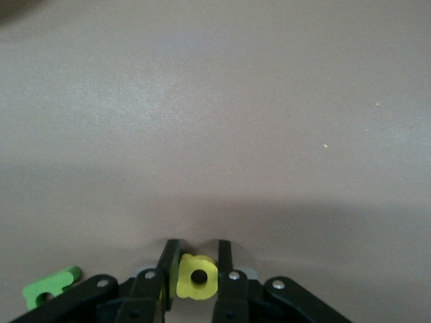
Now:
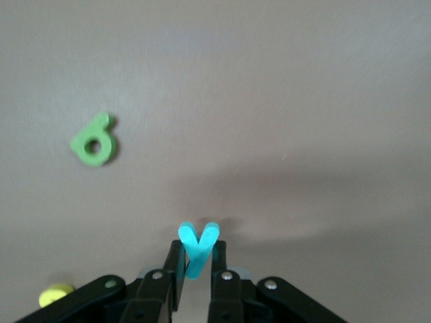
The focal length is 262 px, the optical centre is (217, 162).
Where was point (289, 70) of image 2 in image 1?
hidden
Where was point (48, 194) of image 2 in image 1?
out of view
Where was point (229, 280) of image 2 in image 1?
on the gripper
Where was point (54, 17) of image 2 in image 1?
[63, 151]
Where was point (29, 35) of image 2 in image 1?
[32, 158]
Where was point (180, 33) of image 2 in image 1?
[179, 218]
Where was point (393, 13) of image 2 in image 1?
[396, 284]
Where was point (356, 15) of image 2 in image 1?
[359, 270]
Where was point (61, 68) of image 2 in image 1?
[49, 202]
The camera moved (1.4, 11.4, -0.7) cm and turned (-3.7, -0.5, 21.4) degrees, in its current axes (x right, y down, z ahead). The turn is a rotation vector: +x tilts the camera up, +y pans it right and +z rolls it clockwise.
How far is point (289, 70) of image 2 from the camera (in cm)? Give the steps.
Same point in image 1: hidden, so can't triangulate
Estimated depth ~ 16.9 cm
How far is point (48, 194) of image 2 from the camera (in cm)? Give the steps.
Same point in image 1: out of view, so can't triangulate
Estimated depth ~ 17.9 cm
